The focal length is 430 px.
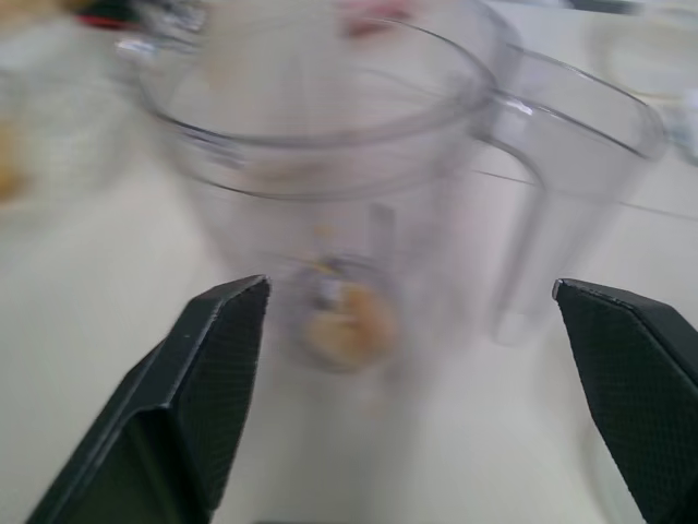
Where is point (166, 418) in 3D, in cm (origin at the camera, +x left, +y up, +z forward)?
(2.3, -2.1, 5.6)

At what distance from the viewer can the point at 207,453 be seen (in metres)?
0.06

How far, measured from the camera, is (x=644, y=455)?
68 millimetres

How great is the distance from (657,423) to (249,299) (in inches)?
2.86

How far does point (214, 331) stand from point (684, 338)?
0.239 ft

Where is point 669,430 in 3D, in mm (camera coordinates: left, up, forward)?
(-48, -26, 63)

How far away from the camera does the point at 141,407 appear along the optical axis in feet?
0.18

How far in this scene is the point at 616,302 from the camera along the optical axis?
77 millimetres

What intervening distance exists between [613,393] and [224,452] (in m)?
0.07

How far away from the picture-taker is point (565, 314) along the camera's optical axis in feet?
0.32

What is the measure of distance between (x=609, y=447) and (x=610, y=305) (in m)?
0.03

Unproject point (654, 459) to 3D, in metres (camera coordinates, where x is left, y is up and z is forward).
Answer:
(-0.048, -0.031, 0.066)

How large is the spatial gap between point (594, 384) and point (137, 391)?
82mm

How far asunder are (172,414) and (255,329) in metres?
0.04

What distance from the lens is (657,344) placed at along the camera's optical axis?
0.07 m

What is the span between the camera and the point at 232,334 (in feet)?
0.25

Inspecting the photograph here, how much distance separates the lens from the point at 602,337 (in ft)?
0.27

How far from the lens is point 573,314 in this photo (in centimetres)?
9.3
